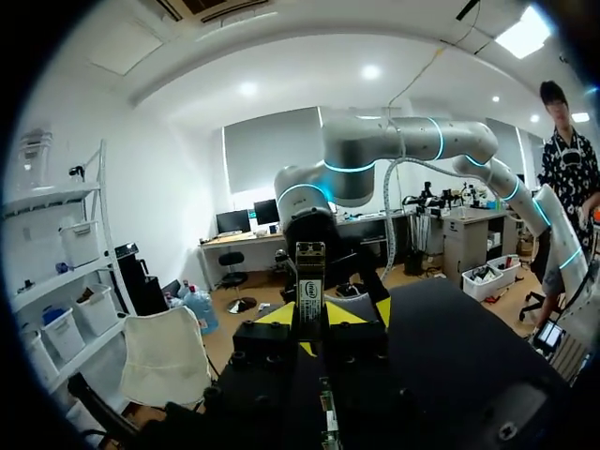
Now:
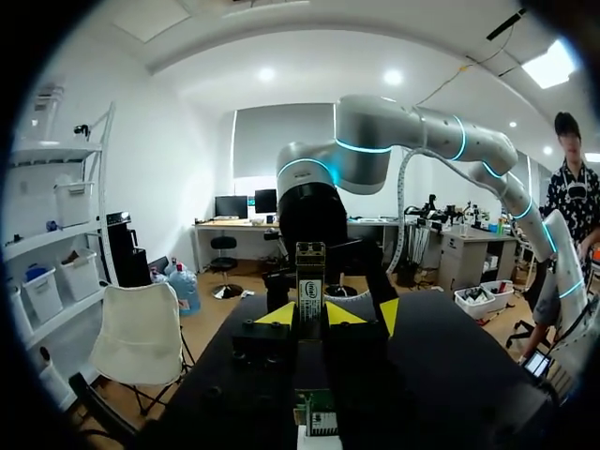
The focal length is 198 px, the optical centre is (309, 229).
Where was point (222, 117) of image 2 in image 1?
[211, 136]
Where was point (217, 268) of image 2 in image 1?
[229, 284]
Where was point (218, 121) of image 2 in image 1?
[208, 140]
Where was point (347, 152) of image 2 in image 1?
[335, 173]
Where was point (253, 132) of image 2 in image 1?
[244, 146]
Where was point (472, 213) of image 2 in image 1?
[469, 193]
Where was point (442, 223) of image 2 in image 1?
[440, 209]
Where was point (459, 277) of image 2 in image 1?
[465, 259]
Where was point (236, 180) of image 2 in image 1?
[234, 195]
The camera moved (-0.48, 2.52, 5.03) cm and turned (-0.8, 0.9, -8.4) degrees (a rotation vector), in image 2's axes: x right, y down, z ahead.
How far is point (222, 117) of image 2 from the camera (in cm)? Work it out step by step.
In image 1: (211, 136)
Lens distortion: too large to triangulate
Depth by eye ≈ 283.7 cm
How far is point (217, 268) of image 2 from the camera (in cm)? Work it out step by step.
In image 1: (229, 284)
Lens distortion: too large to triangulate
Depth by eye ≈ 193.8 cm
